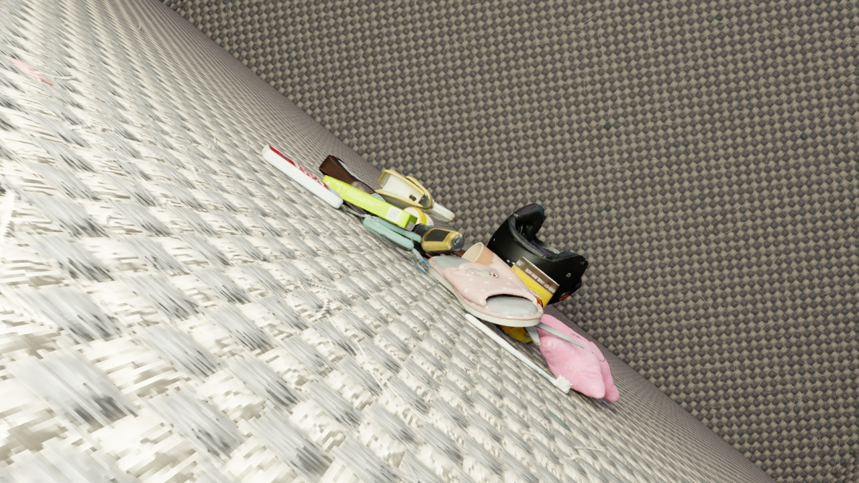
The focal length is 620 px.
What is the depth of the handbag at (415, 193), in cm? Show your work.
Edges: (376, 189), (455, 219)
True size across the view ≈ 17.5 cm
Size in the image = √((455 − 376)² + (219 − 189)²) = 85 px
Distance = focal length × true size ÷ size in the image = 620 × 17.5 ÷ 85 = 127.6 cm
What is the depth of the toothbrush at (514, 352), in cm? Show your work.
Edges: (465, 317), (570, 389)
True size across the view ≈ 17.5 cm
Size in the image = √((570 − 465)² + (389 − 317)²) = 127 px
Distance = focal length × true size ÷ size in the image = 620 × 17.5 ÷ 127 = 85.4 cm
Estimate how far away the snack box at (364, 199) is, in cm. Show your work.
Edges: (323, 181), (414, 224)
True size across the view ≈ 16.9 cm
Size in the image = √((414 − 323)² + (224 − 181)²) = 101 px
Distance = focal length × true size ÷ size in the image = 620 × 16.9 ÷ 101 = 103.7 cm
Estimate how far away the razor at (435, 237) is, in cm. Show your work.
Edges: (412, 231), (464, 240)
True size across the view ≈ 8.9 cm
Size in the image = √((464 − 412)² + (240 − 231)²) = 53 px
Distance = focal length × true size ÷ size in the image = 620 × 8.9 ÷ 53 = 104.1 cm
